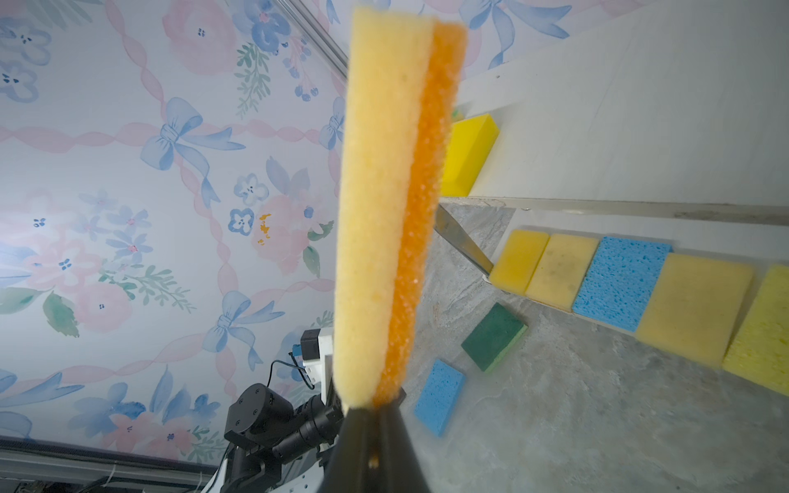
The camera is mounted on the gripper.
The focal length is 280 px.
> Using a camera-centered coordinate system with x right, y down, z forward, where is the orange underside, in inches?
[0.6, -1.5, 2.3]
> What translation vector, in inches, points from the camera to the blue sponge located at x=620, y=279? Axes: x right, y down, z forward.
[13.7, 1.7, 15.3]
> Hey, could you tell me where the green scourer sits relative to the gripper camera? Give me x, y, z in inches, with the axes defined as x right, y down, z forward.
[9.5, 6.2, 21.2]
